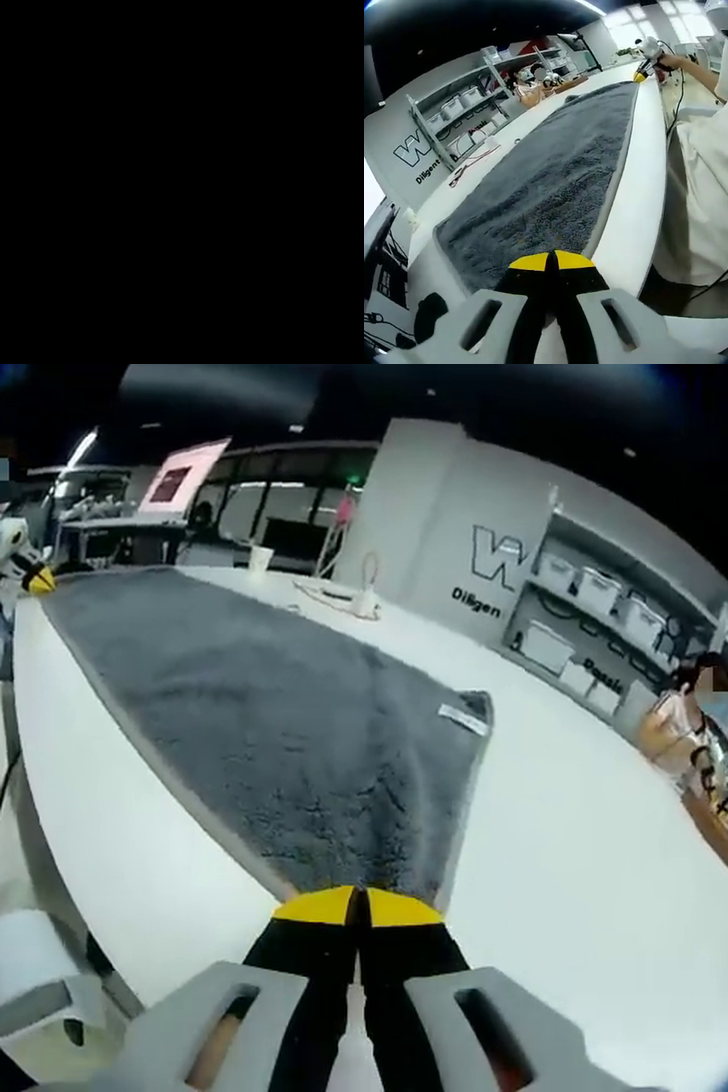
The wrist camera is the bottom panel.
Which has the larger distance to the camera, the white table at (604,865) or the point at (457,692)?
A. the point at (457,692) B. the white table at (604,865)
A
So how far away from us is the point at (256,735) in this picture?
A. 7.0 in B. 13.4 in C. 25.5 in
A
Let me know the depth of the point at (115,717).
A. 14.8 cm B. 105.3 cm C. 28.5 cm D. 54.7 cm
A
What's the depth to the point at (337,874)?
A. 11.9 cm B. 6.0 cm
A
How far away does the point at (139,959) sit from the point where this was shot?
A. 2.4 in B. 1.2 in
A
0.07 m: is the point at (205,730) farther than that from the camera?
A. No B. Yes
B
